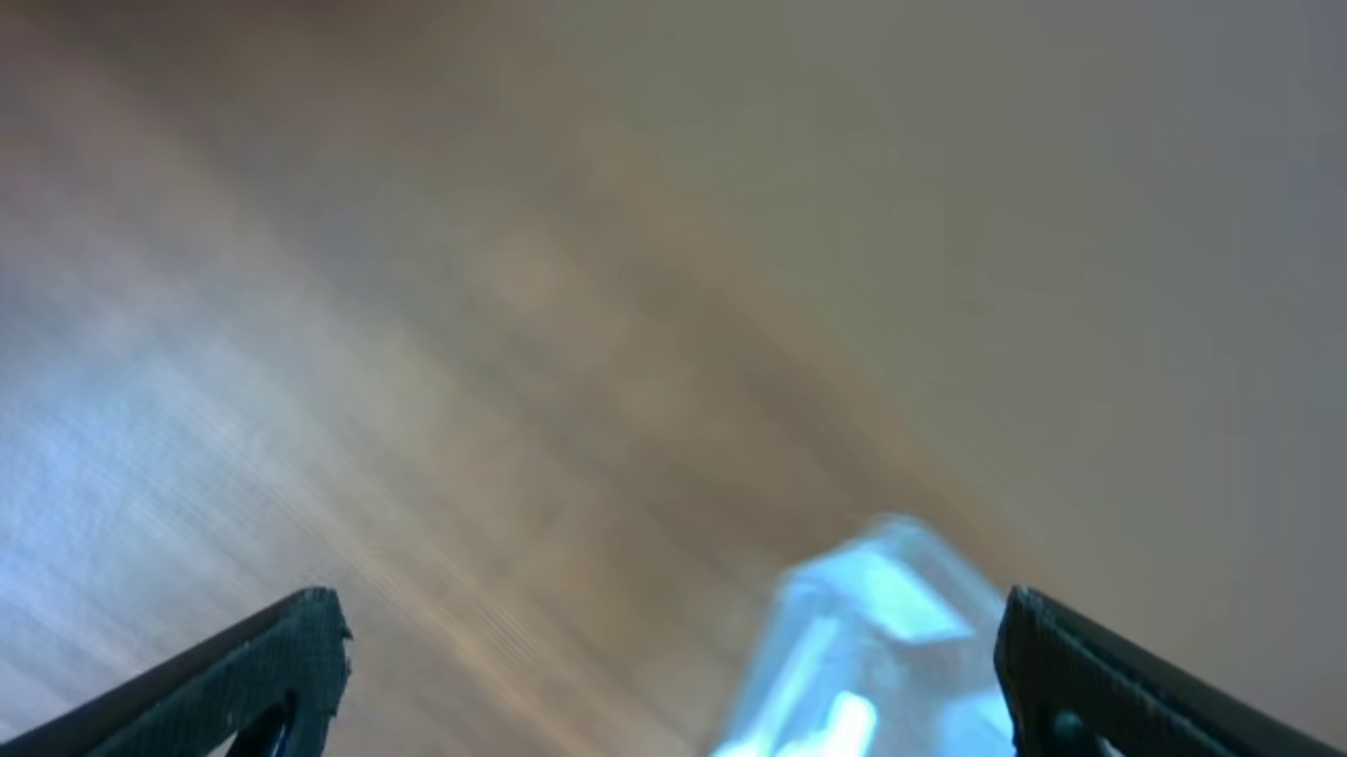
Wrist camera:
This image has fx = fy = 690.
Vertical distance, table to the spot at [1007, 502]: 2.6 centimeters
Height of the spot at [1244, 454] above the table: 20.1 centimeters
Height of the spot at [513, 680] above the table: 0.0 centimeters
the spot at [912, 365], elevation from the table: 5.2 centimeters
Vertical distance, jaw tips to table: 28.5 centimeters
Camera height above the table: 37.0 centimeters
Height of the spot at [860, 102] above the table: 16.7 centimeters
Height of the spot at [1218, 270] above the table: 26.2 centimeters
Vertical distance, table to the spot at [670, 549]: 0.0 centimeters
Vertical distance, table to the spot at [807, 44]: 16.8 centimeters
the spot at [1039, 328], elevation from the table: 15.3 centimeters
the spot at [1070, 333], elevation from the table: 16.8 centimeters
